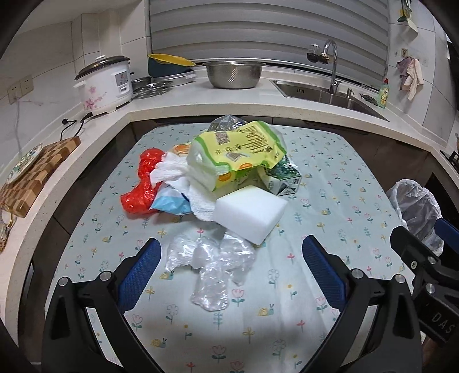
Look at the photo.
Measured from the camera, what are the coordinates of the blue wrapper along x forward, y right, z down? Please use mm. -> (246, -89, 28)
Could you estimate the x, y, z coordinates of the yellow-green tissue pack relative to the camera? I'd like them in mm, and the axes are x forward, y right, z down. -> (260, 12, -51)
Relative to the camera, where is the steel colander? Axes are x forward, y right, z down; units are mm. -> (590, 15, -439)
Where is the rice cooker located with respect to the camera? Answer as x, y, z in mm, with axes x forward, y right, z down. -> (451, -461, -382)
